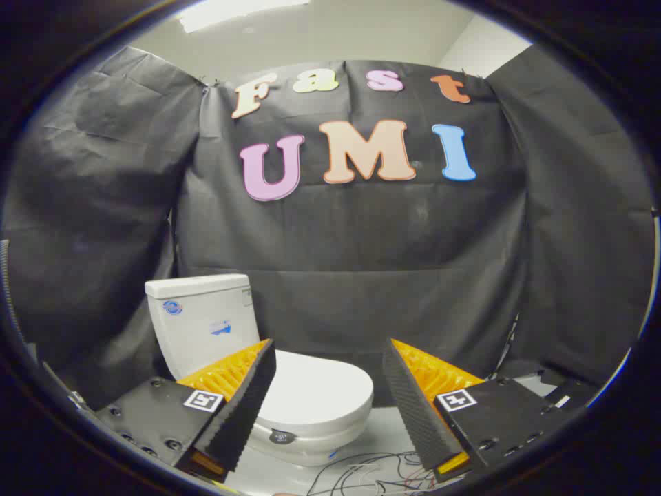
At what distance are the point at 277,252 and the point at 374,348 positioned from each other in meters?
0.557

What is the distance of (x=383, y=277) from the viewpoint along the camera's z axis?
767 millimetres

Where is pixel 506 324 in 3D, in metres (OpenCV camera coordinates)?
(0.689, 0.337, 0.633)

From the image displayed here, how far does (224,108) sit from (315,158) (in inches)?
27.12

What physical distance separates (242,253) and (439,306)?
2.597 ft

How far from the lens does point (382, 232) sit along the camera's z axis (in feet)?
2.503

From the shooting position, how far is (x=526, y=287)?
606 mm

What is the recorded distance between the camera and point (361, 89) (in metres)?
0.743

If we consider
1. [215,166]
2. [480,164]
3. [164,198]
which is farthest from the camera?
[215,166]

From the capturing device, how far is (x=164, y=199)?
30.24 inches

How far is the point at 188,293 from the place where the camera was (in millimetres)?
480

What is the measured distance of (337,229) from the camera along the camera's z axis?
79.4 cm

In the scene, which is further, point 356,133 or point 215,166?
point 215,166

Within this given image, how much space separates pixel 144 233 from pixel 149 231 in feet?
0.093

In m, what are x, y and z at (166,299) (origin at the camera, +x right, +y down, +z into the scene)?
(-0.387, 0.133, 0.417)

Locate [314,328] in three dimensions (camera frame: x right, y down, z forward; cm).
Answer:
(-6.3, 34.8, 80.4)

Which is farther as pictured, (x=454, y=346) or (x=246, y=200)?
(x=246, y=200)

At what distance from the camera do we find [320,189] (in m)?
0.799

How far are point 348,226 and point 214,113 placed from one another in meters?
0.996

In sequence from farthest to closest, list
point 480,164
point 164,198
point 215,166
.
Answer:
point 215,166
point 164,198
point 480,164

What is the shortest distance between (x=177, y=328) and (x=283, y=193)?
638 mm

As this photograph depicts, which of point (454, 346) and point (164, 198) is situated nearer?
point (454, 346)

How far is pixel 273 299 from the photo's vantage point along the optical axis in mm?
839
